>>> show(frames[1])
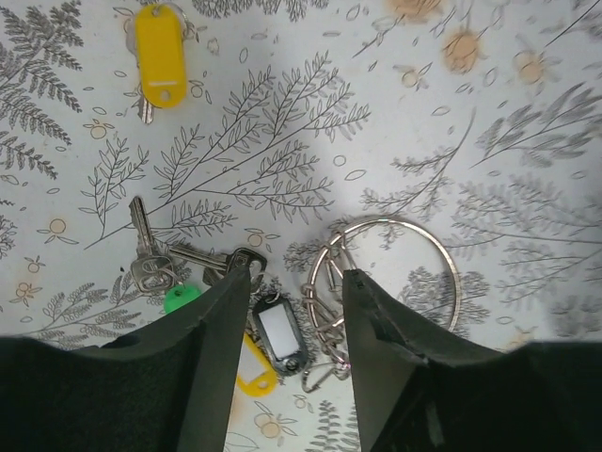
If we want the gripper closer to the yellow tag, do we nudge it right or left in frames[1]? left
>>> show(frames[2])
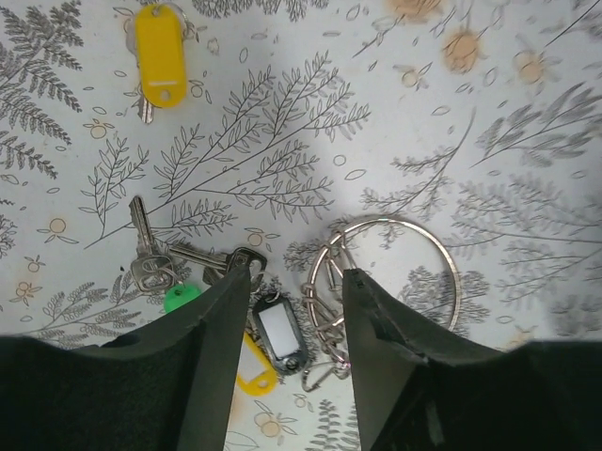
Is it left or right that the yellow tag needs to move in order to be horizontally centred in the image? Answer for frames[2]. right
